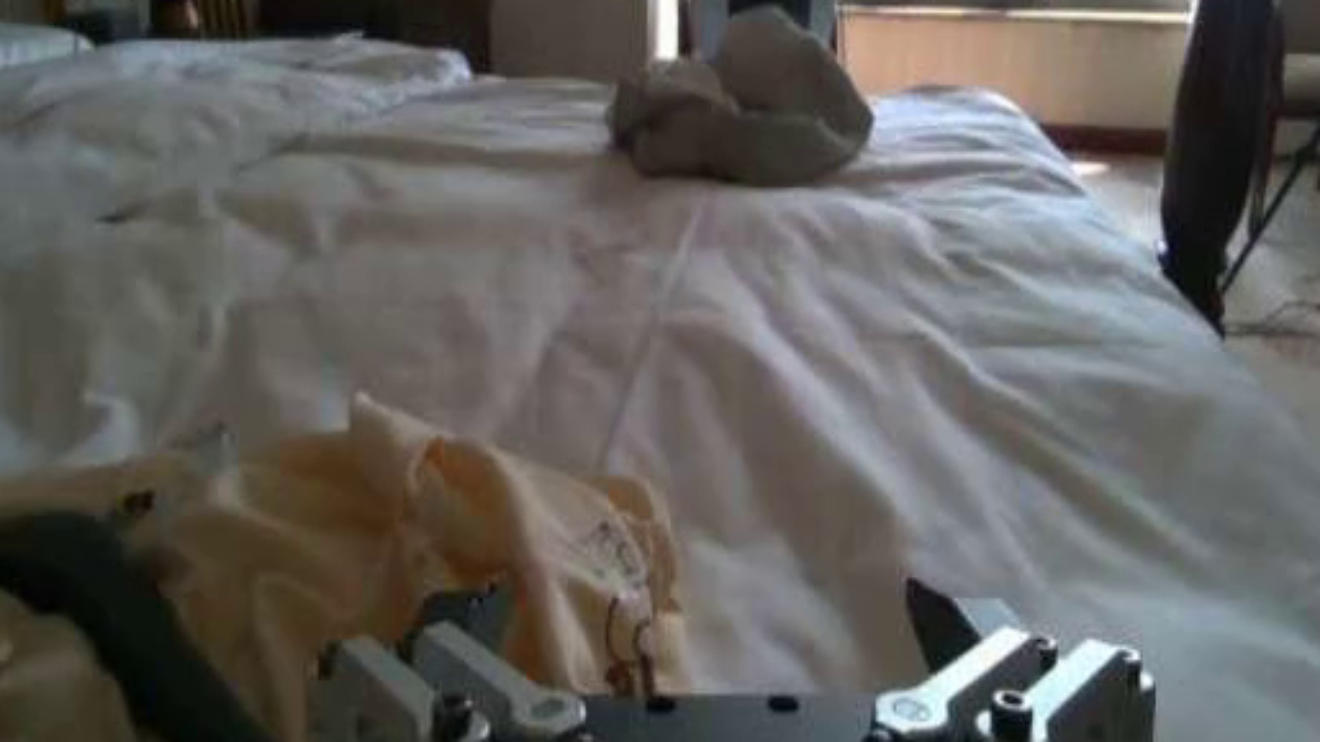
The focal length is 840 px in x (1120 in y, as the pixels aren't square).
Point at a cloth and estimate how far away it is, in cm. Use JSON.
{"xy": [766, 116], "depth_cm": 98.2}
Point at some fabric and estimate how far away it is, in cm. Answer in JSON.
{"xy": [882, 373], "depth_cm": 55.8}
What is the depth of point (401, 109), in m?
1.35
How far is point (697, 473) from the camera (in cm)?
46.8
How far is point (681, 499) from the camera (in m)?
0.45
